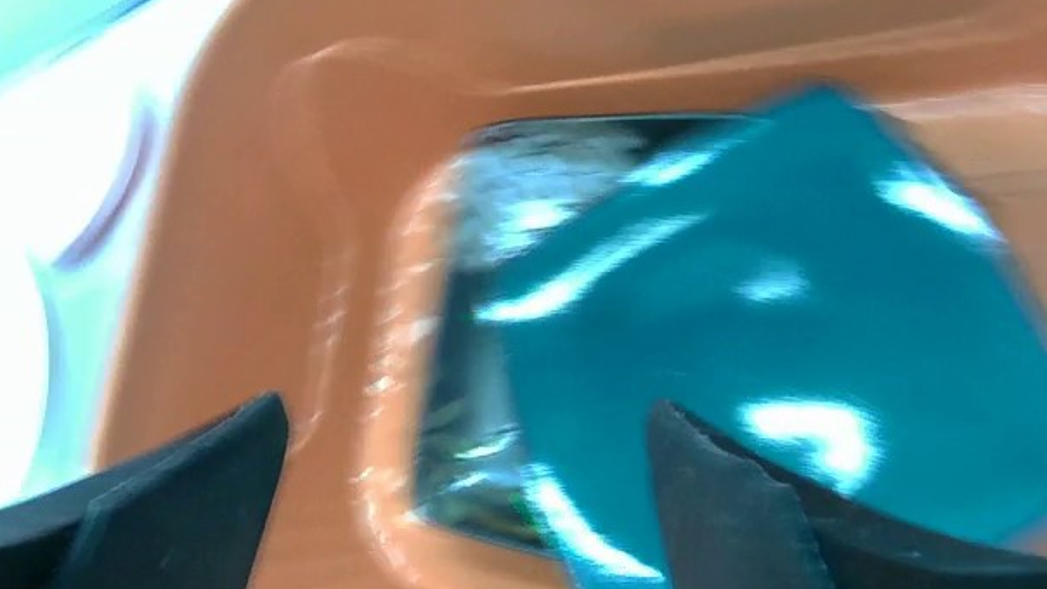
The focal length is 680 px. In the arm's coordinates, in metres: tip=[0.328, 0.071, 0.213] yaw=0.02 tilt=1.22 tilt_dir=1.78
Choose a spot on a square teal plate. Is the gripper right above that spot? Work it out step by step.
Square teal plate: at (772, 345)
Going straight down, the gripper lands at: (634, 466)
Offset right in the picture ≈ 0.055 m
Offset up in the picture ≈ 0.042 m
Picture right, in the arm's axes = (cos(yaw), sin(yaw)) = (cos(0.02), sin(0.02)) = (1.000, 0.020)
Picture up, in the arm's axes = (-sin(yaw), cos(yaw)) = (-0.020, 1.000)
Move = offset right × picture right + offset up × picture up = 0.055 × (1.000, 0.020) + 0.042 × (-0.020, 1.000) = (0.054, 0.043) m
Goal = tip + move = (0.328, 0.071) + (0.054, 0.043) = (0.382, 0.114) m
Length of the move = √(0.054² + 0.043²) = 0.069 m
Lined up (within 0.02 m)? 0.069 ≥ 0.02, so no
